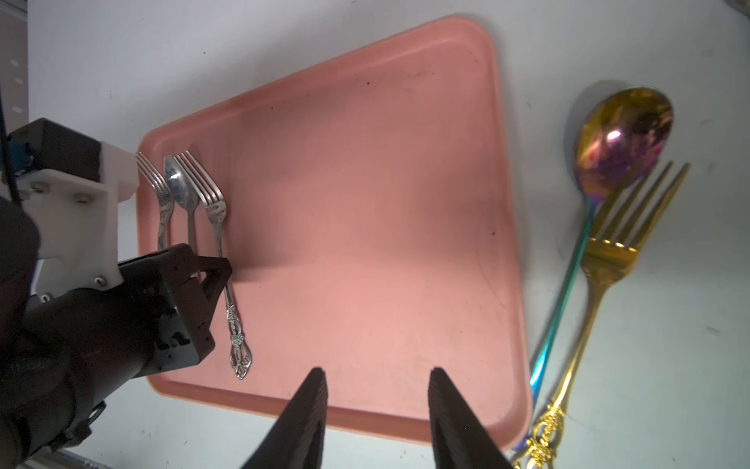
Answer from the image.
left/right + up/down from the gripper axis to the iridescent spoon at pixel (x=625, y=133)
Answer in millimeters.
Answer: The alignment correction needed for the iridescent spoon at pixel (x=625, y=133) in the gripper's frame is 132 mm right and 69 mm up.
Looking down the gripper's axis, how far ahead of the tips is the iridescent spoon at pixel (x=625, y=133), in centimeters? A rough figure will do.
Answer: 9 cm from the fingertips.
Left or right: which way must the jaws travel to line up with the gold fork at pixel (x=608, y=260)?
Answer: It's right for the gold fork at pixel (x=608, y=260).
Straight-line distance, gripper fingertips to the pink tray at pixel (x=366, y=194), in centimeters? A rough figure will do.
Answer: The pink tray at pixel (x=366, y=194) is 14 cm away.
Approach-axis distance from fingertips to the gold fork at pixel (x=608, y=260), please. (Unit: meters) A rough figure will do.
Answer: Roughly 0.07 m ahead of the tips.
